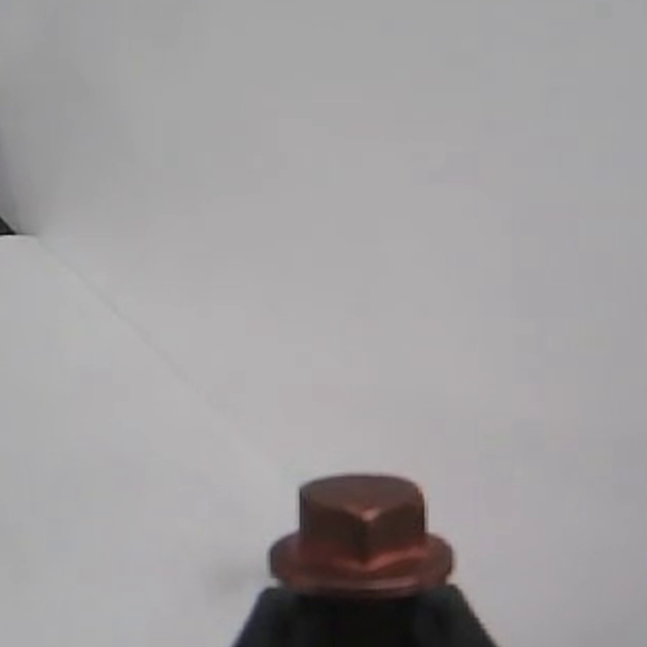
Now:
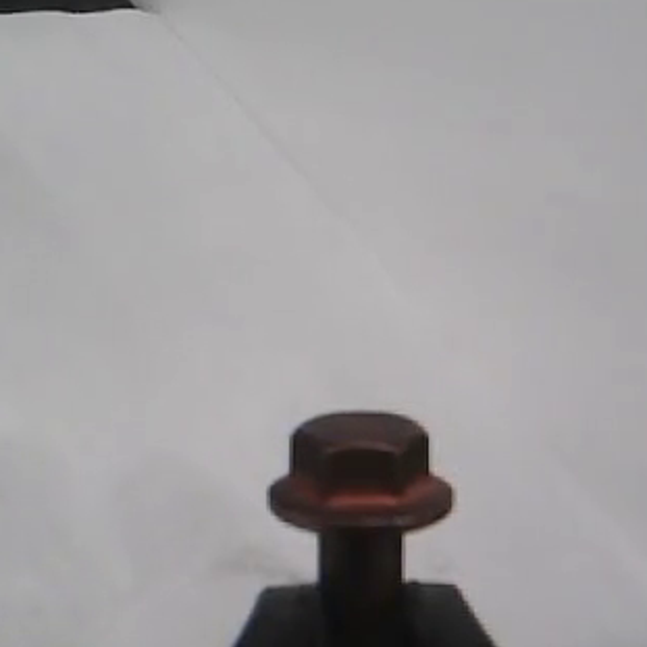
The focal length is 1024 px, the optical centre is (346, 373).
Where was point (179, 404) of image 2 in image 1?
[53, 618]
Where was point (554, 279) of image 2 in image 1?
[423, 466]
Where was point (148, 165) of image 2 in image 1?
[24, 381]
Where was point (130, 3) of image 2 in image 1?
[10, 229]
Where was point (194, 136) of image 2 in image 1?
[71, 349]
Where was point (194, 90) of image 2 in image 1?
[71, 306]
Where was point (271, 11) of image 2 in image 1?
[143, 232]
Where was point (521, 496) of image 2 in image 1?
out of view
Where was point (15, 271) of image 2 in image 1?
out of view
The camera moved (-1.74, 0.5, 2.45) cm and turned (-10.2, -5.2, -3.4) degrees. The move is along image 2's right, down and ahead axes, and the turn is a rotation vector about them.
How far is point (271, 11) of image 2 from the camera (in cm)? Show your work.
Same point in image 1: (143, 232)
Lens distortion: small
Corrected for the turn = (143, 232) rotated by (10.2, 5.2, 3.4) degrees = (246, 33)
Parallax in x = 246 − 271 = -25 px
Pixels from centre = 246 − 346 = -100 px
Depth = (focal length × move right − pixels from centre × move ahead) ÷ parallax = (1024 × (-1.74) − (-100) × 2.45) ÷ (-25) = (-1781.76 − (-245)) ÷ (-25) = -1536.76 ÷ (-25) = 61.5 cm
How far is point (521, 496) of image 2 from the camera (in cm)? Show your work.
Same point in image 1: out of view, so can't triangulate
Estimated depth ≈ 60.9 cm
